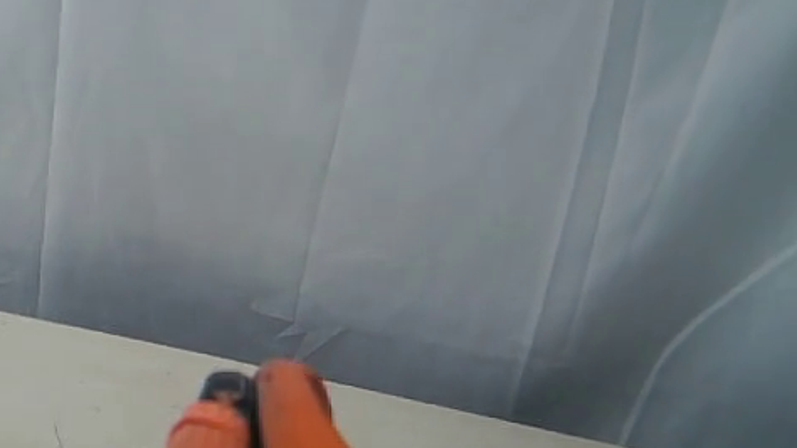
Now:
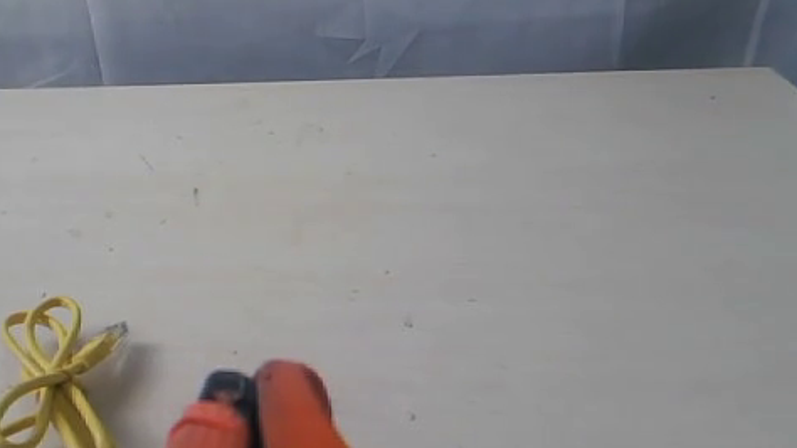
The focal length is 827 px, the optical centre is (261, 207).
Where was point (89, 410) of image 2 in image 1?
out of view
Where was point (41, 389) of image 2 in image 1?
out of view
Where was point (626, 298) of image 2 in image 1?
out of view
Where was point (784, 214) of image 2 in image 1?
out of view
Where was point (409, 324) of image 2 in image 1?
out of view
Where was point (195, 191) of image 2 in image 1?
out of view
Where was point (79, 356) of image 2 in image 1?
out of view
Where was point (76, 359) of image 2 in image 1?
out of view
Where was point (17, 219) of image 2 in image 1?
out of view
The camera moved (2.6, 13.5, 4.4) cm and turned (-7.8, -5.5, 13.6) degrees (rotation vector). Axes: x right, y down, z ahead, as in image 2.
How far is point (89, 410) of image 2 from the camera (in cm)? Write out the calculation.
Match in image 1: out of view, so can't triangulate
Depth by eye ≈ 33.7 cm
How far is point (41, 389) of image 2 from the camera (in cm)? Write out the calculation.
Match in image 1: out of view, so can't triangulate
Depth by eye ≈ 35.1 cm
